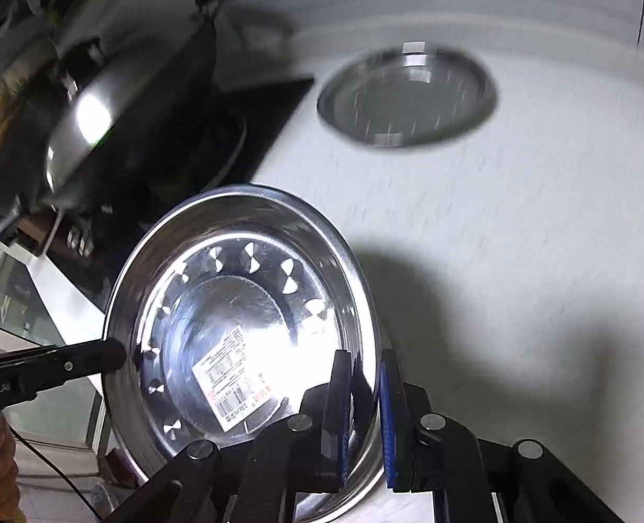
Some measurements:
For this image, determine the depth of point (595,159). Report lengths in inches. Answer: 7.6 in
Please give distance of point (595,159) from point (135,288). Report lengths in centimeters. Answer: 36.4 cm
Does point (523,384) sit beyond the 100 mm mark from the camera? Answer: Yes
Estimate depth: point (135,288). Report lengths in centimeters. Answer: 17.1 cm
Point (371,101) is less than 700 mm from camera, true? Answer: Yes
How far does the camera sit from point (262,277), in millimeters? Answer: 154 mm
